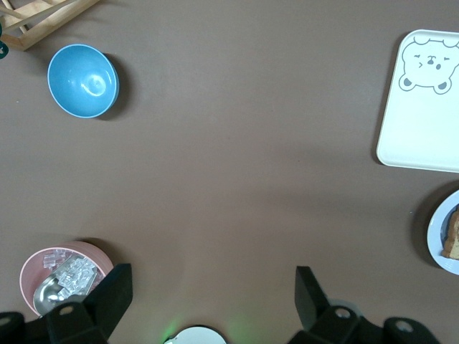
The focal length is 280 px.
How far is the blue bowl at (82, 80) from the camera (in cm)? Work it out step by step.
True size ≈ 13.3 cm
Opposite edges: (55, 99), (109, 62)
Size in pixels = √((109 − 55)² + (99 − 62)²) = 65 px
Depth = focal length × true size ÷ size in pixels = 280 × 13.3 ÷ 65 = 57.3 cm
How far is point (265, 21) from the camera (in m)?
0.540
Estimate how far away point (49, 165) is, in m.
0.622
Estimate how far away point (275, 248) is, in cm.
64.8
